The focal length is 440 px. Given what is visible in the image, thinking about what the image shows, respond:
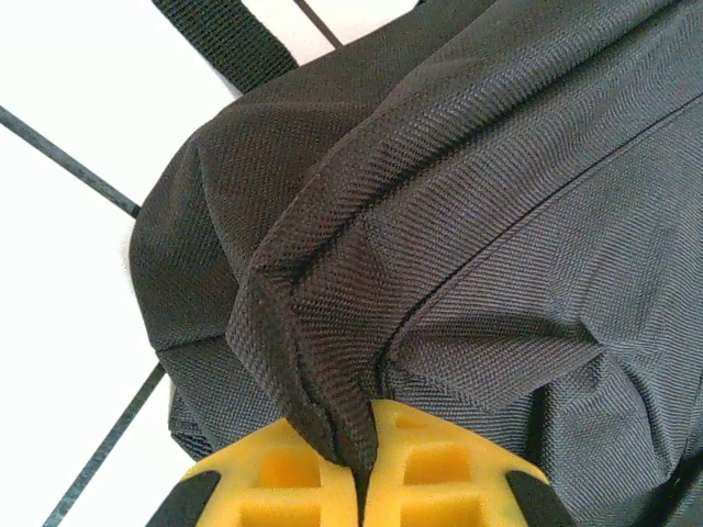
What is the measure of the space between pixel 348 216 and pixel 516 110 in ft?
0.196

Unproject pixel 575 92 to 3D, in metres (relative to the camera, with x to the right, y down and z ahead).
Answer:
(0.068, -0.052, 0.130)

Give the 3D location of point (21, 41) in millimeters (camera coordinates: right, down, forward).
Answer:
(-89, -61, 117)

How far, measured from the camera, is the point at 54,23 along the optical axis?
0.396 feet

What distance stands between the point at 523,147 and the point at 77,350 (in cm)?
13.8

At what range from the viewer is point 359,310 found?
10.0 centimetres

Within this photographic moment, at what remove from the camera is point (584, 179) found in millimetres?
145

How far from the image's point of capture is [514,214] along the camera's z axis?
12.7cm

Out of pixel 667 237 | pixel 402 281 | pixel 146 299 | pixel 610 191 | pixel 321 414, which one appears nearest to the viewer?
pixel 321 414

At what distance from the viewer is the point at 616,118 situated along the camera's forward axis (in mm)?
148

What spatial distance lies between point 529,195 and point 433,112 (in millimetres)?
46

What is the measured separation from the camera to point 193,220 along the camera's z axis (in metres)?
0.124

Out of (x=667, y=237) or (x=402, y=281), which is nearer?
(x=402, y=281)

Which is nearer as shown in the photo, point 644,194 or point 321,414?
point 321,414

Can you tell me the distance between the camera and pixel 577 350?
0.479 ft

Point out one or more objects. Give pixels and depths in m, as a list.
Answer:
- black strap (225, 38): 0.146 m

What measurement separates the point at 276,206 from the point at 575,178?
0.099 m

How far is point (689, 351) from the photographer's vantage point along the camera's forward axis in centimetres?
18.2
